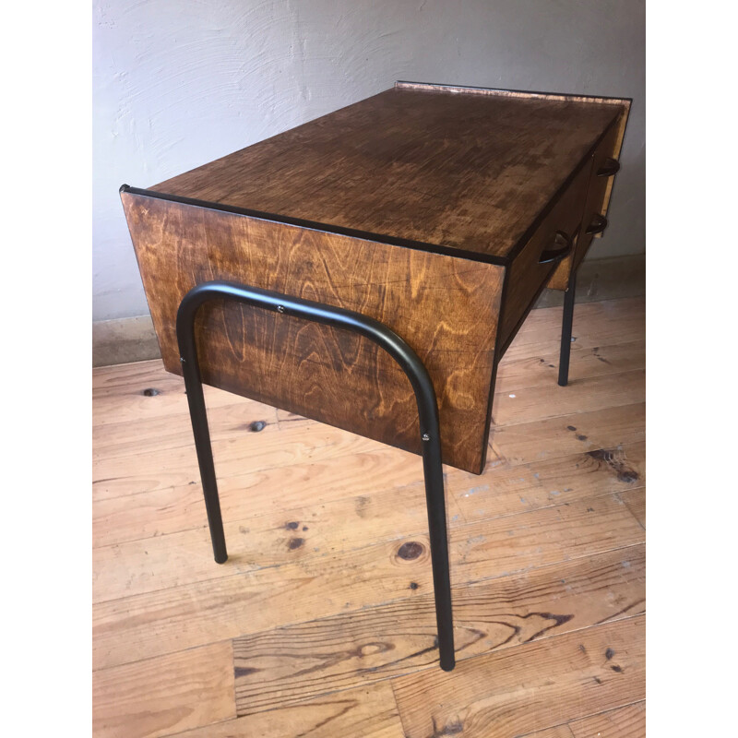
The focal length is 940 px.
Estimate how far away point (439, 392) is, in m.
1.275
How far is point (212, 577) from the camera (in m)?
1.767
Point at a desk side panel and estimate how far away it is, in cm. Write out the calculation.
Position in the image: (315, 350)
Endpoints: (136, 250), (490, 383)
Span in the image = √((490 - 136)² + (383 - 250)²) = 378 px
Actual span ≈ 52.6 cm
Depth = focal length × actual span / span in the image = 940 × 52.6 / 378 = 130.8 cm
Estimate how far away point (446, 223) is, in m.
1.259
